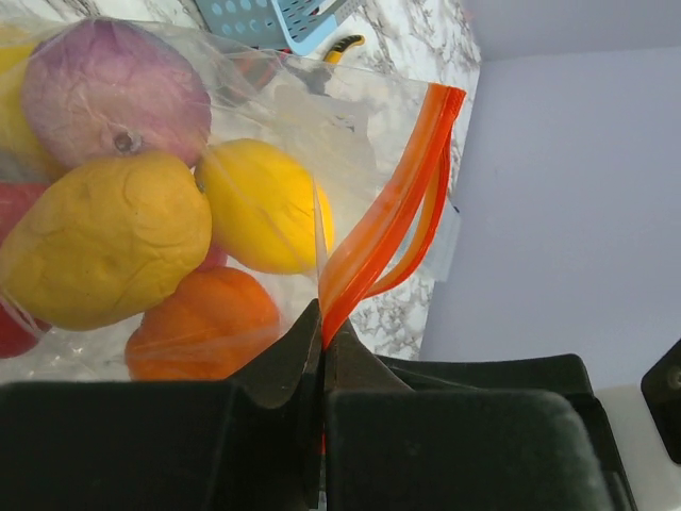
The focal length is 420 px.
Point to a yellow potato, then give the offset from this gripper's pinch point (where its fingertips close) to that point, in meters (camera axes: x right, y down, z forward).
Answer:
[101,240], offset (-0.085, -0.027, 0.007)

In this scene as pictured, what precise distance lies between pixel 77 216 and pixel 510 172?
875 mm

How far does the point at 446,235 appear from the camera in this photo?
2.619 feet

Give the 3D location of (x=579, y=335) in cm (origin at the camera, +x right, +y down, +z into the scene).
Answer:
(44.5, 14.2, 77.9)

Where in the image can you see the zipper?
(397, 197)

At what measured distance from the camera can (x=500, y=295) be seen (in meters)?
0.86

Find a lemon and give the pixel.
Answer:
(261, 208)

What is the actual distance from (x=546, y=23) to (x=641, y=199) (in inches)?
14.75

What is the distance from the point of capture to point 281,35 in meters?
0.30

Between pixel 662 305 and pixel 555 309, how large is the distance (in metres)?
0.17

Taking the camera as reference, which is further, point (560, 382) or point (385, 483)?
point (560, 382)

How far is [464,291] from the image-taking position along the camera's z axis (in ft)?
2.94

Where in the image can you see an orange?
(202,319)

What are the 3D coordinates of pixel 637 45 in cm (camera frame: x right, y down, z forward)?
(55.8, -40.8, 78.2)

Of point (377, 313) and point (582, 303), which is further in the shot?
point (582, 303)

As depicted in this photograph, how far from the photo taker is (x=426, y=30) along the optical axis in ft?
2.17

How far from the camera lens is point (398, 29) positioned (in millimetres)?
585

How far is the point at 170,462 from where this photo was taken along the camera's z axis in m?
0.03

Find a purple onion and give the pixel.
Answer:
(112, 91)

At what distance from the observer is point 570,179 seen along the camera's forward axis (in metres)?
0.82

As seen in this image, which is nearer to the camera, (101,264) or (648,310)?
(101,264)

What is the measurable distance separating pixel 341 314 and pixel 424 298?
30.29 inches
